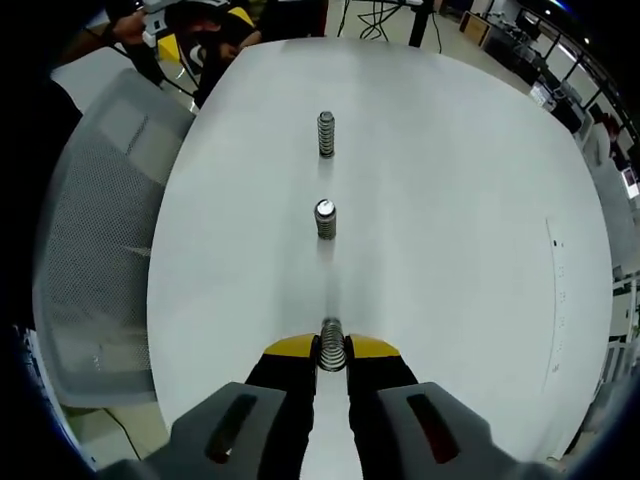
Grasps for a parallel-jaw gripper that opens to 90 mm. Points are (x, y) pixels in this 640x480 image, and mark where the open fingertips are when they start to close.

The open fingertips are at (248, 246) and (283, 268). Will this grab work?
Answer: No

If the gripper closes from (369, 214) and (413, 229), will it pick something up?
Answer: No

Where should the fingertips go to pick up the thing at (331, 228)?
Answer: [[302, 225], [348, 223]]

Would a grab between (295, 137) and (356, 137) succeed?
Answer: Yes

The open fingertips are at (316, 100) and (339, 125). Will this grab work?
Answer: No

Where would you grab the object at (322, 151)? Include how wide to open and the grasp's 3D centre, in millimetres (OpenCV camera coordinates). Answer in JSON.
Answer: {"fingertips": [[307, 138], [344, 137]], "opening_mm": 37, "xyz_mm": [-2, -105, 189]}

